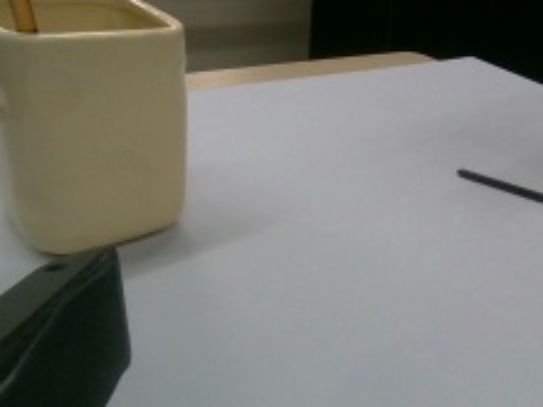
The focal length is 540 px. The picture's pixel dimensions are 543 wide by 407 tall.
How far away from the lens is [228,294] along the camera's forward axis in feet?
0.86

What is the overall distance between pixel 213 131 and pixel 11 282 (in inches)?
8.02

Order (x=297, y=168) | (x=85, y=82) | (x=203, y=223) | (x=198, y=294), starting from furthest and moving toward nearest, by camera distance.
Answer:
1. (x=297, y=168)
2. (x=203, y=223)
3. (x=198, y=294)
4. (x=85, y=82)

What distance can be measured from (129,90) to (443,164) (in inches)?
10.18

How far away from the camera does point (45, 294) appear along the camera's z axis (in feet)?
0.24

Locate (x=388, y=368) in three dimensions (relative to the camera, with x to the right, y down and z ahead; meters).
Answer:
(0.051, 0.073, 0.228)

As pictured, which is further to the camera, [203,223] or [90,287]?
[203,223]

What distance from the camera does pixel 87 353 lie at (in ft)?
0.26

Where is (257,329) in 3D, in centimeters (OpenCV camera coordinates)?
(-0.6, 5.8, 24.4)

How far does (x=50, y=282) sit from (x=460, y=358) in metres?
0.20

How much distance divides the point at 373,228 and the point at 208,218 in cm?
10.0

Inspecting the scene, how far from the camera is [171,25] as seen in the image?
0.26m

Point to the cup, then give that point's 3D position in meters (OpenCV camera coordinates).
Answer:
(80, 119), at (-0.081, -0.036, 0.240)

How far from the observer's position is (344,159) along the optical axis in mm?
406

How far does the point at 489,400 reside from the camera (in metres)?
0.22

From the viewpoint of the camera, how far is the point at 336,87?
0.55 metres

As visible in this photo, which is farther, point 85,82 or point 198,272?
point 198,272

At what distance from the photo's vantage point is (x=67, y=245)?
26.7cm
